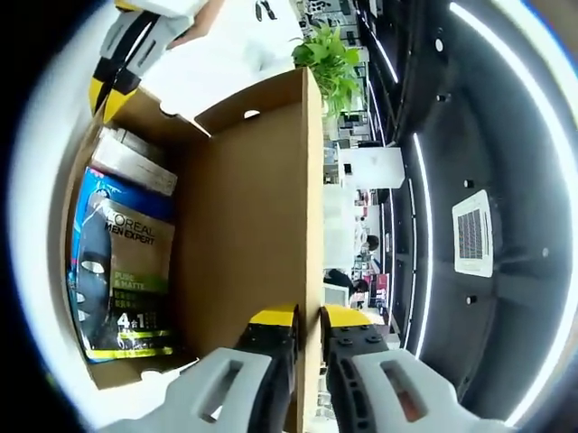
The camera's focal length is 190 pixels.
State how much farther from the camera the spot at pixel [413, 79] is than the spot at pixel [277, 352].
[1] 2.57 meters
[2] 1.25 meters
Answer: 1
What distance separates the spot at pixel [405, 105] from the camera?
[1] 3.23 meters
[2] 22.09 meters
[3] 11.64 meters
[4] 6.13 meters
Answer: 1
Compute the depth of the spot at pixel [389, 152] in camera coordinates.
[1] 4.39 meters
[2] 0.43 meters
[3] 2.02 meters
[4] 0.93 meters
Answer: 1
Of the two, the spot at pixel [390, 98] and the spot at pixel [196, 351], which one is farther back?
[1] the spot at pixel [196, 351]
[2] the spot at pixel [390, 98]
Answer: 2
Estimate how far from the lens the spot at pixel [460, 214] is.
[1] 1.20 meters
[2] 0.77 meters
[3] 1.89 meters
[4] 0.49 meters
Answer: 3
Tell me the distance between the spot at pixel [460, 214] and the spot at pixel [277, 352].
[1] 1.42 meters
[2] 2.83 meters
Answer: 2
